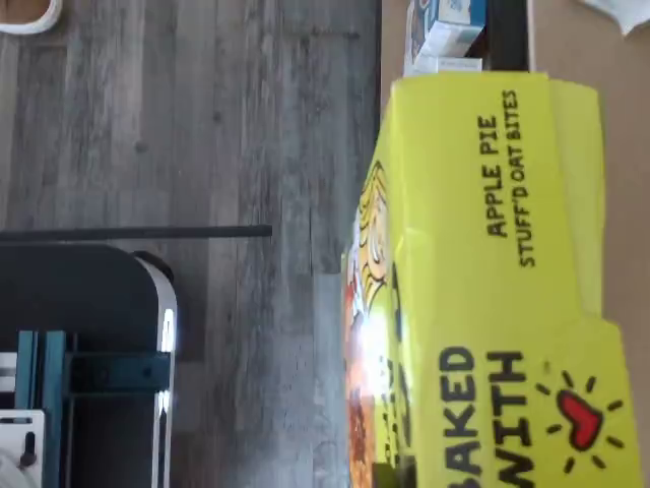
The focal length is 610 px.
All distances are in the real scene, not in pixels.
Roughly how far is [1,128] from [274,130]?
1.475ft

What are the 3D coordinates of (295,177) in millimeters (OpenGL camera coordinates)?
(-65, 130, -1023)

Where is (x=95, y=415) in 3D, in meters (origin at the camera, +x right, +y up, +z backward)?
(-0.243, -0.163, -0.629)

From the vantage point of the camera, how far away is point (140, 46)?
1.049 meters

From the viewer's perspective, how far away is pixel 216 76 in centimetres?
104.5

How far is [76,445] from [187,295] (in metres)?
0.387

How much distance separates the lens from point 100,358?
0.618 m

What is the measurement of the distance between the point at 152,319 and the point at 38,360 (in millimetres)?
114

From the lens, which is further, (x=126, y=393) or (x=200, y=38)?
(x=200, y=38)

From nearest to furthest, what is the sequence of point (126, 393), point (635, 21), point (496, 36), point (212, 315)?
point (635, 21)
point (496, 36)
point (126, 393)
point (212, 315)

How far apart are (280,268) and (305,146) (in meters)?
0.211

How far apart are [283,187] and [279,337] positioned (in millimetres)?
247

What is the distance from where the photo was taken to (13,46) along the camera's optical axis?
1042mm

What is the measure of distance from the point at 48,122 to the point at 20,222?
172mm

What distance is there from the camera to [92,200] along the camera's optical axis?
3.299 feet

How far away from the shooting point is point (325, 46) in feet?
3.481

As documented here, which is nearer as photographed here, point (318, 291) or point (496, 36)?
point (496, 36)

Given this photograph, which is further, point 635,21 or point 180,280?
point 180,280

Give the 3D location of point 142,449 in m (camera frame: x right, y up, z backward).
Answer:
(-0.195, -0.199, -0.630)

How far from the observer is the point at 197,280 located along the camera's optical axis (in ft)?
3.253

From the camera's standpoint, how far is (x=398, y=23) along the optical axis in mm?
1003

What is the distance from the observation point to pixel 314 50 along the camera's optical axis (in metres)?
1.059

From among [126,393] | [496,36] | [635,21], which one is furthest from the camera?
[126,393]
